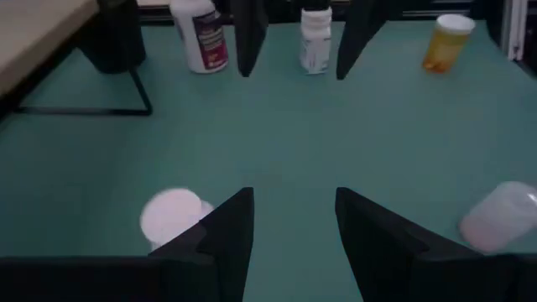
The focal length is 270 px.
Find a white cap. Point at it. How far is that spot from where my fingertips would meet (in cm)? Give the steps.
Where the fingertips would meet: pixel (295, 201), depth ≈ 11.0 cm
White cap: pixel (169, 215), depth ≈ 17.1 cm
Forward = object depth − fingertip depth = 17.1 − 11.0 = 6.1 cm
Right of the fingertips ≈ -7.4 cm
Down from the fingertips ≈ 2.0 cm
Distance = √(forward² + right² + down²) = √(6.1² + (-7.4)² + 2.0²) = 9.8 cm
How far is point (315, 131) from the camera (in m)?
0.327
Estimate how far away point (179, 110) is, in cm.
36.1
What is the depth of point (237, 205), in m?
0.087
